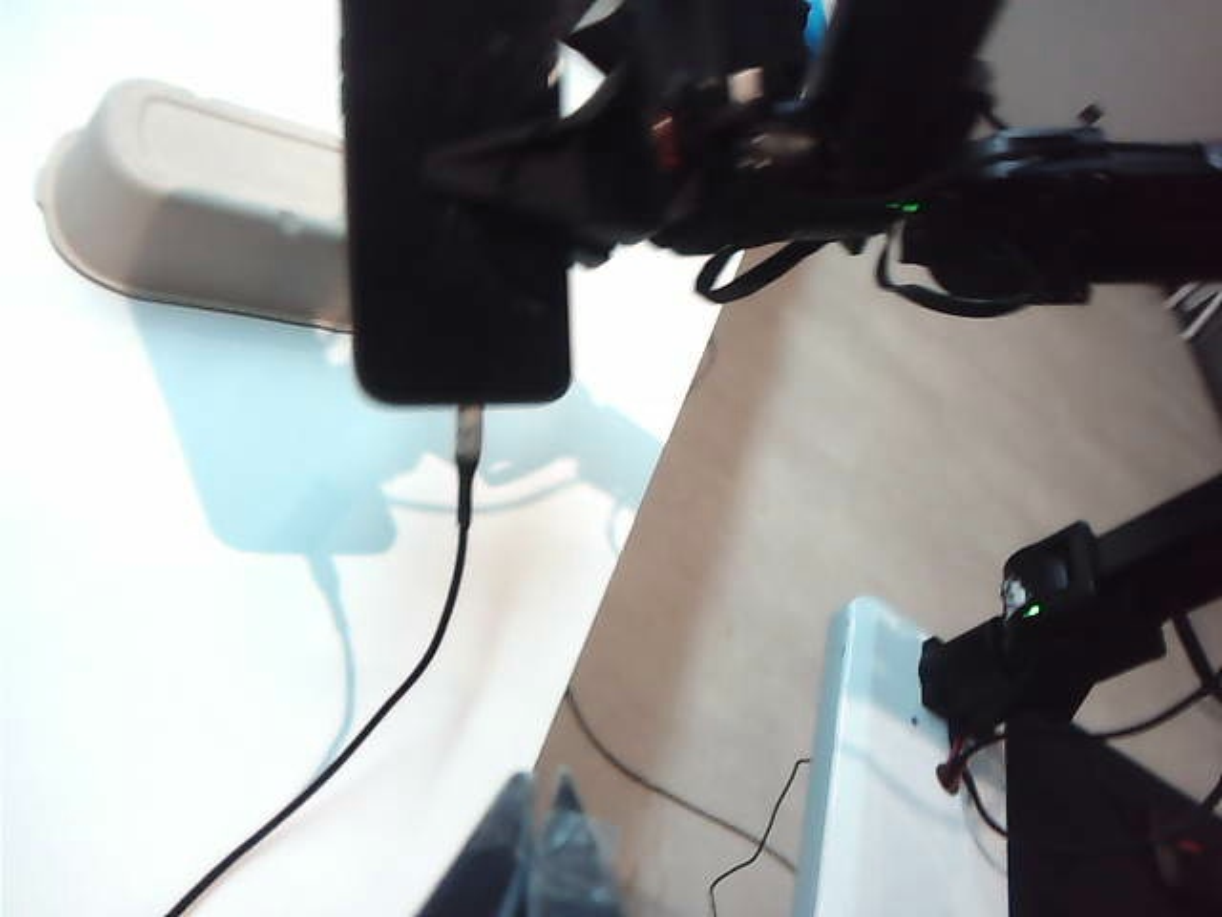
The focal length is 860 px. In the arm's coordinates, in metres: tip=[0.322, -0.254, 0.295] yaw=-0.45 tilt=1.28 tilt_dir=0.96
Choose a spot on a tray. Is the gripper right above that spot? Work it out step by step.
Tray: pixel (180, 203)
Spot straight below the gripper: below the image
Error right in the image ≈ -0.114 m
Error up in the image ≈ 0.303 m
Image right, in the arm's axes = (cos(yaw), sin(yaw)) = (cos(-0.45), sin(-0.45)) = (0.900, -0.435)
Image up, in the arm's axes = (-sin(yaw), cos(yaw)) = (0.435, 0.900)
Move = error right × image right + error up × image up = -0.114 × (0.900, -0.435) + 0.303 × (0.435, 0.900) = (0.029, 0.322) m
New position = tip + move = (0.322, -0.254) + (0.029, 0.322) = (0.351, 0.068) m
Distance to move = √(0.029² + 0.322²) = 0.323 m
Lined up (within 0.02 m)? 0.323 ≥ 0.02, so no
